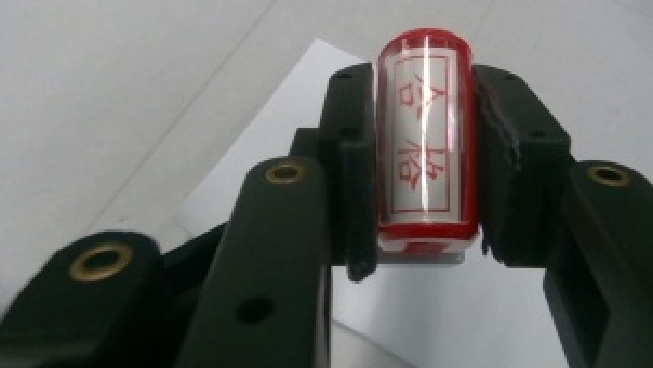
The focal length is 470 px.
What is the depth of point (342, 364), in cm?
15.3
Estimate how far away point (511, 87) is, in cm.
10.2
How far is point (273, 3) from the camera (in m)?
0.217
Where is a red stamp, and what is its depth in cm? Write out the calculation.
Location: (424, 143)
Edges: (425, 29), (425, 258)
Size in the image = 258 - 29 = 229 px
Real size ~ 5.2 cm
Depth = focal length * real size / size in the image = 470 * 5.2 / 229 = 10.7 cm
